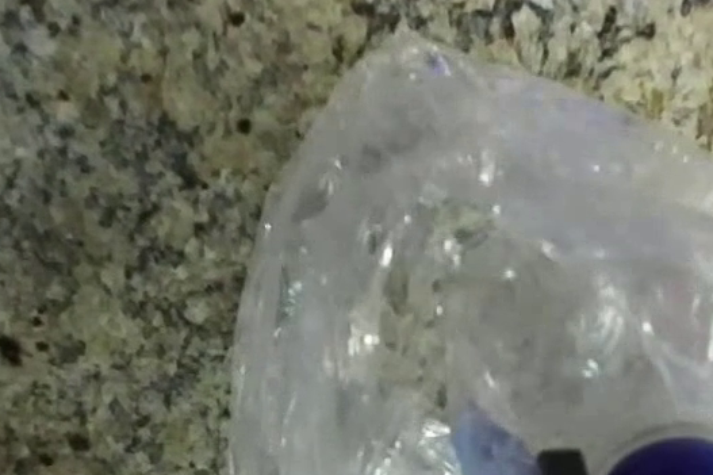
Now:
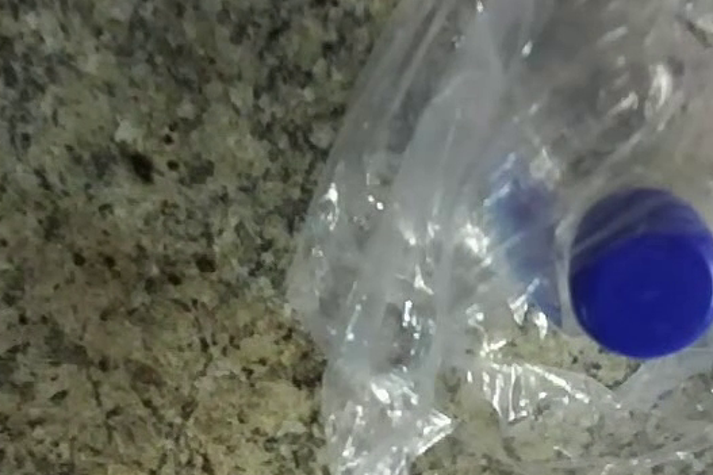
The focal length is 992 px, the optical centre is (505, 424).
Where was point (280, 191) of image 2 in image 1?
[156, 367]
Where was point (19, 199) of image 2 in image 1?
out of view
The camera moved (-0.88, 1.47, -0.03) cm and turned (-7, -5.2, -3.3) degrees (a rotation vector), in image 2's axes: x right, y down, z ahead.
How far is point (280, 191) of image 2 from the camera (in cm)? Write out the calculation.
In image 1: (156, 367)
Lens distortion: small
Corrected for the turn = (156, 367) rotated by (7, 5.2, 3.3) degrees = (257, 230)
Parallax in y = 230 - 191 = 39 px
Pixels from centre = 230 - 424 = -194 px
Depth = (focal length * move down - pixels from centre * move ahead) / parallax = (992 * 1.47 - (-194) * (-0.03)) / 39 = (1458.24 - 5.82) / 39 = 1452.42 / 39 = 37.2 cm
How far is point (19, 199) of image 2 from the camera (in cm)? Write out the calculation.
In image 1: out of view, so can't triangulate
Depth by eye ~ 37.5 cm
